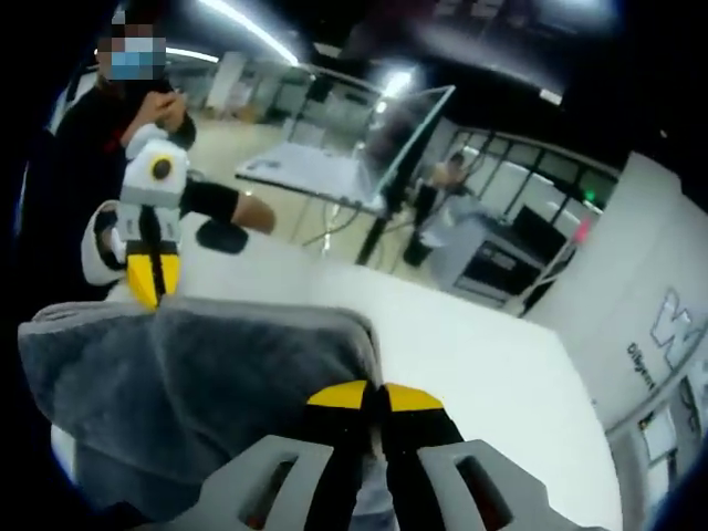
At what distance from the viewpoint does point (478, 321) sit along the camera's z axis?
498mm

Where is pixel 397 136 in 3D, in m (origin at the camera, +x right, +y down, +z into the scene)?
(0.053, -0.258, 0.378)

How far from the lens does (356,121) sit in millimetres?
3667

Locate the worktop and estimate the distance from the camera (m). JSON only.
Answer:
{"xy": [476, 365], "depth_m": 0.373}

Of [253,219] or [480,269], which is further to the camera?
[480,269]

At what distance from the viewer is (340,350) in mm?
128

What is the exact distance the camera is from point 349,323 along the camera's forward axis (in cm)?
13.6

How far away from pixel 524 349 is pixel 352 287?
47.6 centimetres

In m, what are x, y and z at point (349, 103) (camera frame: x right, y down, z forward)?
(-0.366, -3.158, 3.437)

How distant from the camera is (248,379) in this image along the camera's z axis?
0.12 meters

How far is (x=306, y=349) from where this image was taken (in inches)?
5.03

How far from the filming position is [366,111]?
3.58m

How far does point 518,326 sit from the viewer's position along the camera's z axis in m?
0.57

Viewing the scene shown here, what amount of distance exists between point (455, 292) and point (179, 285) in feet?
7.06

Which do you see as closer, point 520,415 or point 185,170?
point 185,170

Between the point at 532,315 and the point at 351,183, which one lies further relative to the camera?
the point at 532,315

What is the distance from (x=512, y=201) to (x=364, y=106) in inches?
123.64

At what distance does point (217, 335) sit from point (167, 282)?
0.220 ft
